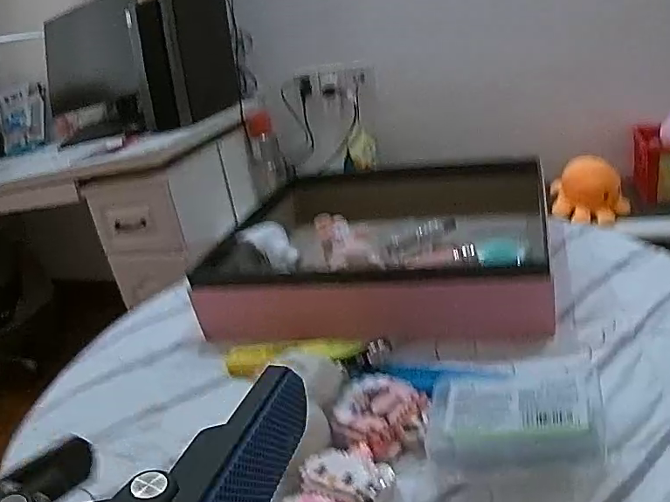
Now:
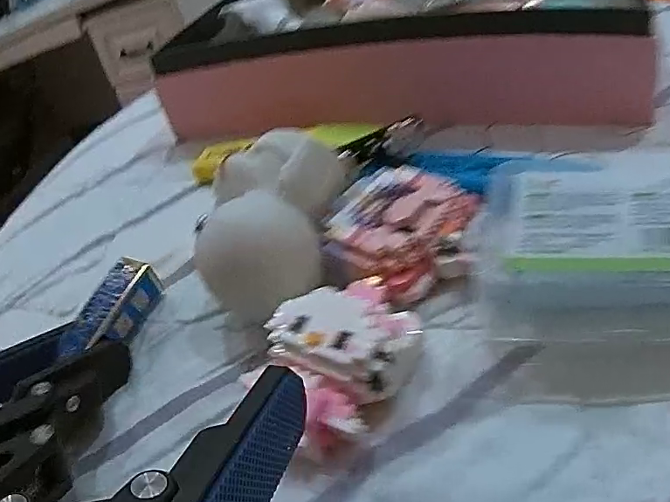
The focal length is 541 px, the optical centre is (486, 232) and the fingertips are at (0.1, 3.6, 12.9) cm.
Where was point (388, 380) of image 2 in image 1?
out of view
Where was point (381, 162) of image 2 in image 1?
[365, 371]
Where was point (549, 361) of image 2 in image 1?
[471, 493]
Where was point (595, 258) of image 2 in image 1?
[498, 431]
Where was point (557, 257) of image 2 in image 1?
[475, 431]
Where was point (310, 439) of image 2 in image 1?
out of view
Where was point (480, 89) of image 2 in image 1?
[431, 317]
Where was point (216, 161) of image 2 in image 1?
[246, 361]
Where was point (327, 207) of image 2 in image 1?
[333, 402]
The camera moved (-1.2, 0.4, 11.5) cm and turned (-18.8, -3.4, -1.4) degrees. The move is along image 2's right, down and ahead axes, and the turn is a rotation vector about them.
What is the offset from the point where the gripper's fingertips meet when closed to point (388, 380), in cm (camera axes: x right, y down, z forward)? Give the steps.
In image 1: out of view, so can't triangulate
Estimated depth ≈ 14.4 cm
Right of the camera ≈ -2.7 cm
Down from the camera ≈ 4.1 cm
From the fingertips = (right, down, depth) - fingertips = (-2.7, 4.1, 14.4) - (0.1, 3.6, 12.9) = (-2.8, 0.5, 1.5) cm
Would closing now pinch that exact spot? maybe
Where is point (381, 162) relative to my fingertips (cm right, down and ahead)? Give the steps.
In image 1: (365, 371)
Lens distortion: too large to triangulate
Estimated depth ≈ 22.2 cm
Right of the camera = (x - centre x) * depth / focal length = (381 - 486) * 22.2 / 541 = -4.3 cm
Down from the camera = (y - centre y) * depth / focal length = (162 - 232) * 22.2 / 541 = -2.9 cm
From the fingertips = (right, down, depth) - fingertips = (-4.3, -2.9, 22.2) - (0.1, 3.6, 12.9) = (-4.4, -6.5, 9.3) cm
Would closing now pinch that exact spot? no
